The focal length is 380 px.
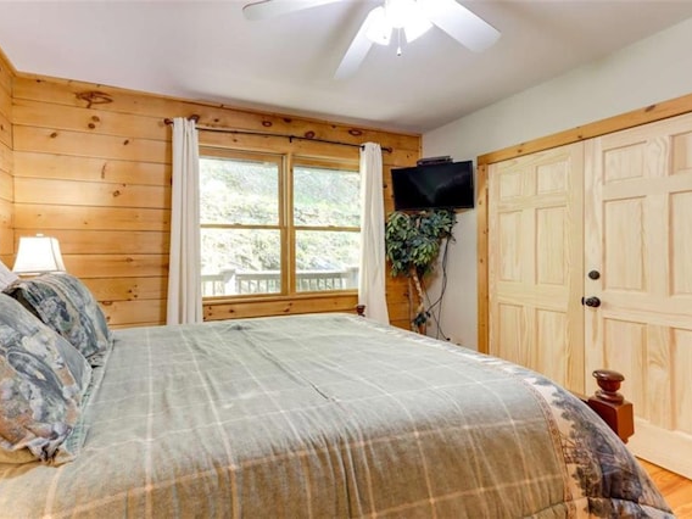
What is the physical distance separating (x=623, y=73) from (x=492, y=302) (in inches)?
72.2

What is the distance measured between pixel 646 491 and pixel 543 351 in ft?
6.43

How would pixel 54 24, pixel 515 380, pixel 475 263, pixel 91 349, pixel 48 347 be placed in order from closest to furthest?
pixel 48 347, pixel 515 380, pixel 91 349, pixel 54 24, pixel 475 263

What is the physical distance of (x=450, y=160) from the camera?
3562 mm

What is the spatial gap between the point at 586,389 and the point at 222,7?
3.18 metres

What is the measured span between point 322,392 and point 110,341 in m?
1.14

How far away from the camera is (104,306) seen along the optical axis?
279 cm

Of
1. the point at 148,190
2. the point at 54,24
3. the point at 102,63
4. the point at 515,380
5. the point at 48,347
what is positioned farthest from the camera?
the point at 148,190

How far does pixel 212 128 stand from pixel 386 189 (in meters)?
1.77

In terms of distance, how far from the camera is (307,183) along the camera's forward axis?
366cm

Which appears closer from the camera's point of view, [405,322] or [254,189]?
[254,189]

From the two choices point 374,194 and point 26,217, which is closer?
point 26,217

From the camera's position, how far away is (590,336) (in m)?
2.60

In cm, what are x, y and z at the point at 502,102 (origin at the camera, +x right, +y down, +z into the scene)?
(128, -129, 319)

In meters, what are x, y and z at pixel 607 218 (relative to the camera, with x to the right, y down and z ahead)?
(1.66, -0.26, 2.49)

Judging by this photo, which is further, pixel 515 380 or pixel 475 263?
pixel 475 263

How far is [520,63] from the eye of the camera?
102 inches

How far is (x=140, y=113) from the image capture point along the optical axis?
289 centimetres

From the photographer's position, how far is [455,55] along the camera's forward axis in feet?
8.04

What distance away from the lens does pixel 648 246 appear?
229 centimetres

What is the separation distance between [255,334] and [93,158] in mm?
2020

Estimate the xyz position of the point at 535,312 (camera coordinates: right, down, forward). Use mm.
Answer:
(1448, 406, 2982)

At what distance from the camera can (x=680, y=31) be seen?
2.16 metres
